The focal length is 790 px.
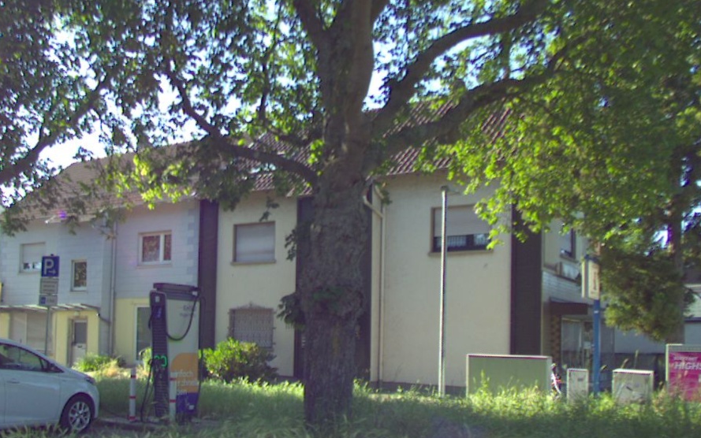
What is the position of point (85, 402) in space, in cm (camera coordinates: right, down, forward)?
(-417, 280, 1177)

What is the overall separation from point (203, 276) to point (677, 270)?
15284mm

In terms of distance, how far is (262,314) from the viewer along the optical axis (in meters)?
27.0

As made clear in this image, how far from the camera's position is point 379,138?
8.57m

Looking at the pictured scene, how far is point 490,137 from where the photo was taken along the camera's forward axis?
13679 millimetres

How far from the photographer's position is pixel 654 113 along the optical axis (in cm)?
1189

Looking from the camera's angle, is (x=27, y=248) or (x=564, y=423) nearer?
(x=564, y=423)

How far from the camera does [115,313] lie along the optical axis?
30.2 m

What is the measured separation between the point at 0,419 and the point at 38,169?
481cm

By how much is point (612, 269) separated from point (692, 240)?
5.97ft

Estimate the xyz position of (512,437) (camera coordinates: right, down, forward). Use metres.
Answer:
(1.64, 2.20, 8.39)

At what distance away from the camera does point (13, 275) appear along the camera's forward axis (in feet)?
110

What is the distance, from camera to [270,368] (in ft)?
85.9

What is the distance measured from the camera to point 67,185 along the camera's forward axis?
54.2 feet

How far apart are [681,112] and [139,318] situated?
22.5m

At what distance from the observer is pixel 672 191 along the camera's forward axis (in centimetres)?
1221

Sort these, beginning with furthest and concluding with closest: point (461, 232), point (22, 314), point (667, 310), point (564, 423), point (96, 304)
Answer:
point (22, 314)
point (96, 304)
point (461, 232)
point (667, 310)
point (564, 423)

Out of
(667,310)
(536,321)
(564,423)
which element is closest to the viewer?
(564,423)

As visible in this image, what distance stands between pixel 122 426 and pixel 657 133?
371 inches

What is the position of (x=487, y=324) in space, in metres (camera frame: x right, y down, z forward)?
(3.79, 2.96, 23.31)

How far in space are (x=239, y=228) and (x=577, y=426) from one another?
1939cm

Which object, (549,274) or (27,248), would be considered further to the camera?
(27,248)

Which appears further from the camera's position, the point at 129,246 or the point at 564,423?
the point at 129,246
